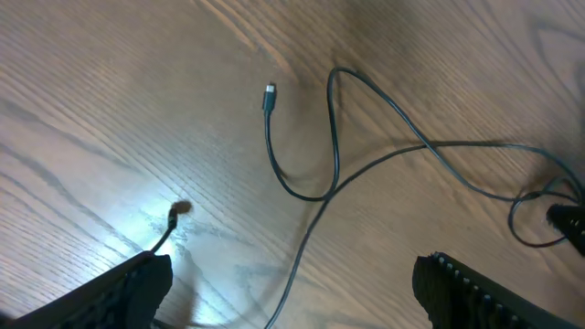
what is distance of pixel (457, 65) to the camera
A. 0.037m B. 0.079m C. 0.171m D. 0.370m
D
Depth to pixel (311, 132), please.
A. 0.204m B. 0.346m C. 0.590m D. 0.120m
B
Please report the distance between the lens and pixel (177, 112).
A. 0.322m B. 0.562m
A
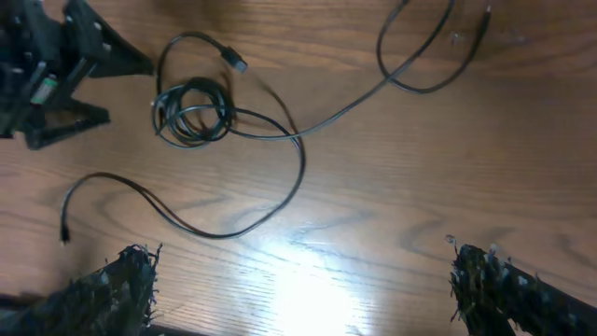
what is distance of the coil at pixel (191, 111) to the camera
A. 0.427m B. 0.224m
A
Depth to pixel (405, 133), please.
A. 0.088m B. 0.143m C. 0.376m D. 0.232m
C
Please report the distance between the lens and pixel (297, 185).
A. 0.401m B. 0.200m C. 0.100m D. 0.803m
A
